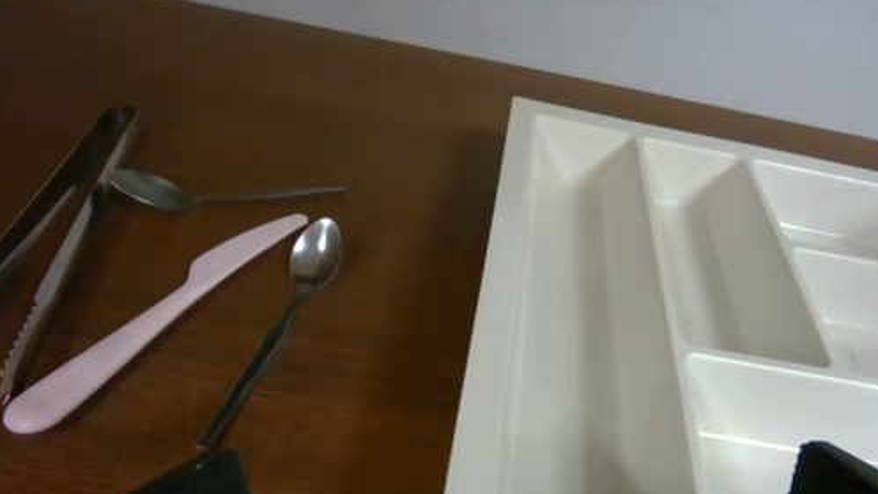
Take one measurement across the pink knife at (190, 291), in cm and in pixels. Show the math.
Physical span ≈ 16.2 cm
Edge pixels: (10, 429), (289, 216)
Span in the image = sqrt((289 - 10)^2 + (429 - 216)^2) = 351 px
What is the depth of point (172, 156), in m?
0.371
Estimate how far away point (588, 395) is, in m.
0.293
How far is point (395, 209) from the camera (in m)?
0.375
